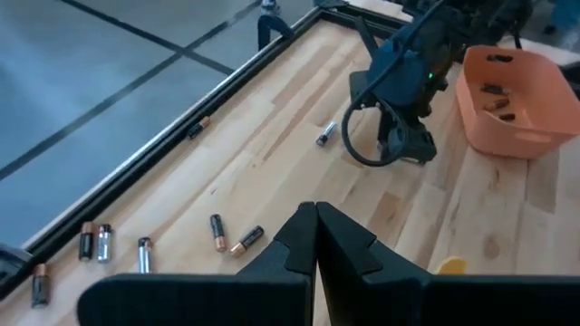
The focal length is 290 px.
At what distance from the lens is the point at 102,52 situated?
7.222 ft

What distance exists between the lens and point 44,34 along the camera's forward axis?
7.631 feet

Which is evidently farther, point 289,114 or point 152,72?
point 152,72

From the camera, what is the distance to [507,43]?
2.143ft

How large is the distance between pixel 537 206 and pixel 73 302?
622 millimetres

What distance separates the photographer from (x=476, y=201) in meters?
0.42

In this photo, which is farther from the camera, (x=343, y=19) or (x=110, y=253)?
(x=343, y=19)

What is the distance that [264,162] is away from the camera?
1.505ft

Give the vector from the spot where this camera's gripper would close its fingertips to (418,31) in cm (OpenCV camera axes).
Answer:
(11.7, -15.5, 18.4)

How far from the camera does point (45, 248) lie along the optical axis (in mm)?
357

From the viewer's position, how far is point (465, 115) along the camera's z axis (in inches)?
19.76

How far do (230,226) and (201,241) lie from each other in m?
0.04

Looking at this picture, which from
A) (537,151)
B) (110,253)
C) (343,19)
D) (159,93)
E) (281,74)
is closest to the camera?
(110,253)

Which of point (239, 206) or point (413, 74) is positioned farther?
point (239, 206)

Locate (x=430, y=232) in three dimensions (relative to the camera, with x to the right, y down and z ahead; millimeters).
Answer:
(187, 90, 395)

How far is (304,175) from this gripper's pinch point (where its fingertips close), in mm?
337

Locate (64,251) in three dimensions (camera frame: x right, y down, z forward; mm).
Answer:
(-287, 108, 367)

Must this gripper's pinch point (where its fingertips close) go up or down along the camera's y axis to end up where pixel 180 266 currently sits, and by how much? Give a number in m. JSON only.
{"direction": "down", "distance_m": 0.106}

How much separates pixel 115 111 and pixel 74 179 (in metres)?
0.51

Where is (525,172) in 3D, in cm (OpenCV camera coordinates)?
(36.8, 1.1, 45.8)

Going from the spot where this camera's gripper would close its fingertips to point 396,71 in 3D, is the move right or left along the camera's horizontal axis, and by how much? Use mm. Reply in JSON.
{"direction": "right", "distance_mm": 95}

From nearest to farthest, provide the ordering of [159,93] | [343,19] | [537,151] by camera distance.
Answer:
[537,151], [343,19], [159,93]

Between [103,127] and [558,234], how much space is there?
202.9 centimetres

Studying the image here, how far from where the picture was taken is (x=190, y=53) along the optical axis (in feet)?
7.25

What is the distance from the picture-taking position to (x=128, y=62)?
84.19 inches

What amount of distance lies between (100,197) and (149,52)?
2.18 meters

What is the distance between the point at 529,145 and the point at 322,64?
38.9 centimetres
